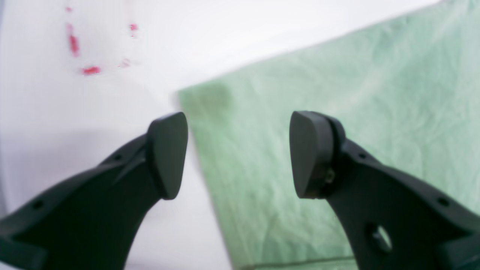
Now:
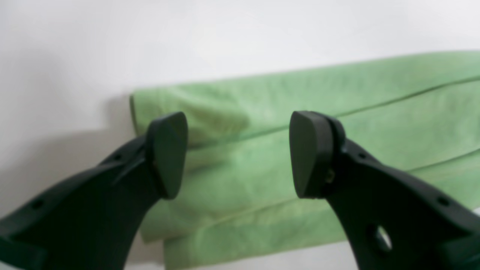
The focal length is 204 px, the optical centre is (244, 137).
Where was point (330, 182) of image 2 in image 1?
on the gripper
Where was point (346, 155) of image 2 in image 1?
on the gripper
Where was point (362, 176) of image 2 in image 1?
on the gripper
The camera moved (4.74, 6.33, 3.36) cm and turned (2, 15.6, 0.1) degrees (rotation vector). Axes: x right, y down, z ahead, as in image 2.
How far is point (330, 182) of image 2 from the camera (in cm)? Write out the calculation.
Same point in image 1: it moves with the camera, so can't triangulate
Depth ≈ 8.3 cm
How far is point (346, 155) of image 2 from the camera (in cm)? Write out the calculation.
Same point in image 1: it moves with the camera, so can't triangulate
Depth ≈ 7.6 cm
